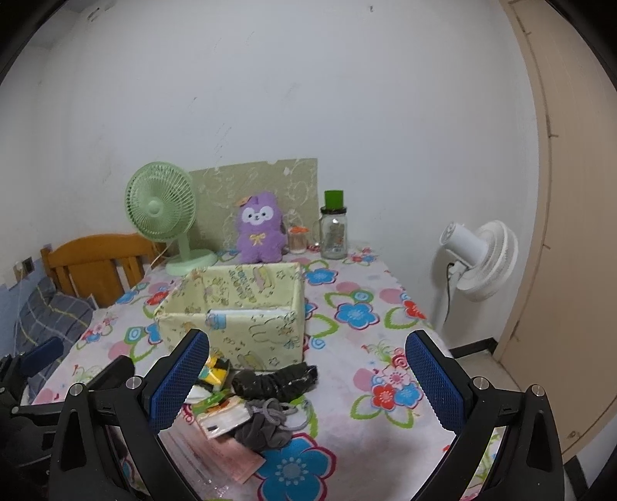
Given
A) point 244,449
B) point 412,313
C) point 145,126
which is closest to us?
point 244,449

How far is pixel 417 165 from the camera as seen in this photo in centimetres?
68.8

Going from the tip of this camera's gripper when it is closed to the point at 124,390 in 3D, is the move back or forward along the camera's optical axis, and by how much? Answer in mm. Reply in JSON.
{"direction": "back", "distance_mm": 75}

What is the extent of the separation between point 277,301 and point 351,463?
0.29 meters

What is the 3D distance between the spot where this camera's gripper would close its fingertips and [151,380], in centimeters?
8.7

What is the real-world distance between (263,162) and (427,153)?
547 mm

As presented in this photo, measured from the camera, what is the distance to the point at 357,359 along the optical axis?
0.31 meters

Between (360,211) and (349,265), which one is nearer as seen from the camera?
(349,265)

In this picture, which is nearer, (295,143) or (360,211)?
(295,143)

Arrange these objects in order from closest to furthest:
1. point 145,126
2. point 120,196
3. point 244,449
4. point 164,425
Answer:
1. point 164,425
2. point 244,449
3. point 145,126
4. point 120,196

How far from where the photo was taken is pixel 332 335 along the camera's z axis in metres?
0.37

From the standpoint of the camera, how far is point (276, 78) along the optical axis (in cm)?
57.0

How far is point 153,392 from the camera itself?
0.193 ft

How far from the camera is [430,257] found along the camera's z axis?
0.82 m

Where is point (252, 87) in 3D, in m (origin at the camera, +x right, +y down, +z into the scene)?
(-0.169, -0.553, 0.577)

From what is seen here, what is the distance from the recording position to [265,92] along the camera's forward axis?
58.7cm

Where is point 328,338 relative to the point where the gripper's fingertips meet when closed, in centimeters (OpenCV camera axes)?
(3.3, 8.1, 23.0)

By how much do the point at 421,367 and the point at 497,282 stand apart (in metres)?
0.68

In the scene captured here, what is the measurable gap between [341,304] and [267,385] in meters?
0.24

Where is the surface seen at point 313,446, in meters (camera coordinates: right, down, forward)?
(0.008, 0.191, 0.194)

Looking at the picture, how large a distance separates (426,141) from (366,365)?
0.74 metres

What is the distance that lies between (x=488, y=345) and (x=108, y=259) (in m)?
2.03

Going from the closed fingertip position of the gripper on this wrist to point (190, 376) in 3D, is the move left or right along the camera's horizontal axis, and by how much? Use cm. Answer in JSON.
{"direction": "left", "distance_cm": 5.0}

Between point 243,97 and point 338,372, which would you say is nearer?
point 338,372

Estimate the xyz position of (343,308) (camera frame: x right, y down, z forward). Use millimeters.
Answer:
(70, 82, 435)

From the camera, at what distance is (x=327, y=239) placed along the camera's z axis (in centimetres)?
63.9

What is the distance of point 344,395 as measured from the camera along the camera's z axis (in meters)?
0.26
